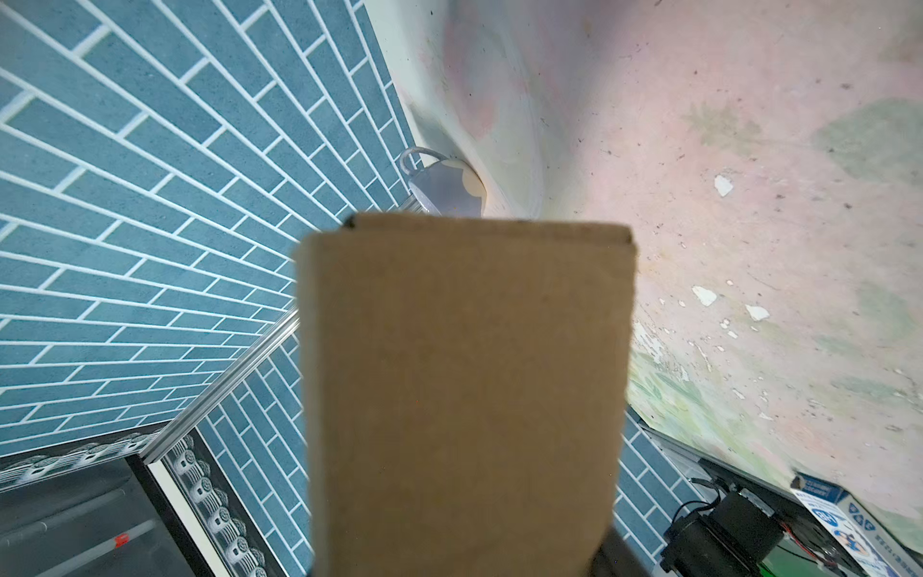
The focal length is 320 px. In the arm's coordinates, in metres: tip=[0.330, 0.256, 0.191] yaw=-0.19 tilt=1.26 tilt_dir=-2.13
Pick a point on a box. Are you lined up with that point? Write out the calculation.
Box: at (844, 518)
Where the gripper would land if it went straight down: (912, 73)
Gap right in the picture: about 0.286 m, after correcting for the viewing angle (in raw pixels, the point is left of the landing spot)
Gap up in the picture: about -0.171 m
Picture right, in the arm's axes = (cos(yaw), sin(yaw)) = (cos(-0.19), sin(-0.19)) = (0.982, -0.189)
Picture up, in the arm's axes = (-sin(yaw), cos(yaw)) = (0.189, 0.982)
Move = gap right * picture right + gap up * picture up = 0.286 * (0.982, -0.189) + (-0.171) * (0.189, 0.982) = (0.249, -0.222) m
Goal = tip + move = (0.330, 0.256) + (0.249, -0.222) = (0.579, 0.034) m
Distance to move = sqrt(0.249^2 + (-0.222)^2) = 0.334 m
Lined up (within 0.02 m)? 0.334 >= 0.02, so no
